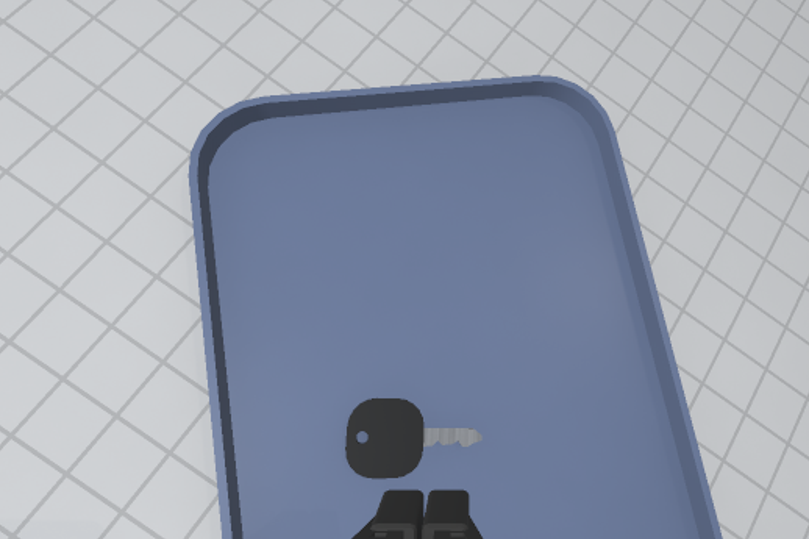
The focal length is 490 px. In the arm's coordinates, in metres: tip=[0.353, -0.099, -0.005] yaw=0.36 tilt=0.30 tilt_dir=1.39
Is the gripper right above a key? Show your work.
Key: pixel (394, 438)
Spot straight below the gripper: (413, 466)
Error right in the picture ≈ -0.006 m
Error up in the picture ≈ 0.009 m
Picture right, in the arm's axes = (cos(yaw), sin(yaw)) = (cos(0.36), sin(0.36)) = (0.936, 0.352)
Picture up, in the arm's axes = (-sin(yaw), cos(yaw)) = (-0.352, 0.936)
Move = error right · picture right + error up · picture up = -0.006 · (0.936, 0.352) + 0.009 · (-0.352, 0.936) = (-0.009, 0.006) m
New position = tip + move = (0.353, -0.099) + (-0.009, 0.006) = (0.344, -0.093) m
Length of the move = √((-0.009)² + 0.006²) = 0.011 m
Lined up (within 0.02 m)? 0.011 < 0.02, so yes
